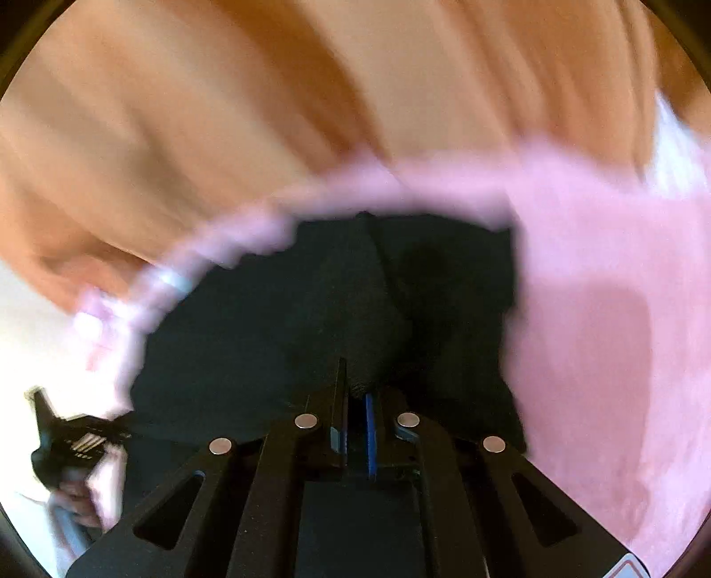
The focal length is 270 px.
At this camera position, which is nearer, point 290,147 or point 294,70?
point 294,70

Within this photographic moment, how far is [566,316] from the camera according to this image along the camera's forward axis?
117 millimetres

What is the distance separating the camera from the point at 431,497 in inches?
1.91

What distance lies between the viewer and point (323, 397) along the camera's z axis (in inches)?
3.79

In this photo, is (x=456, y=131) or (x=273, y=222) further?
(x=273, y=222)

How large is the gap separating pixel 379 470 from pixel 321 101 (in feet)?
0.868

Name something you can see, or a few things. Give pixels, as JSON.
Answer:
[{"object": "black garment", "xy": [276, 338]}]

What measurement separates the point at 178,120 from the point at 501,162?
0.284 metres

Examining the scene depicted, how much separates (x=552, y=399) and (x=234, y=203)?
0.332 meters

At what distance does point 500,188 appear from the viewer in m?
0.174

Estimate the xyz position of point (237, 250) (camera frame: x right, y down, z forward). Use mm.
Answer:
(-130, -54, 282)

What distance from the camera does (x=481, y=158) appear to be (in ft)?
0.589

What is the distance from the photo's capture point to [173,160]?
0.214m

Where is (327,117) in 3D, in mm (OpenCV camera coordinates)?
(-25, -167, 211)

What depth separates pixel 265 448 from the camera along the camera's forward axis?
0.065 meters

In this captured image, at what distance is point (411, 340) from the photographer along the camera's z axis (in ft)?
0.497

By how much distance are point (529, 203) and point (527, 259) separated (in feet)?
0.166

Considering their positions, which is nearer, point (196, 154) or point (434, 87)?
point (434, 87)
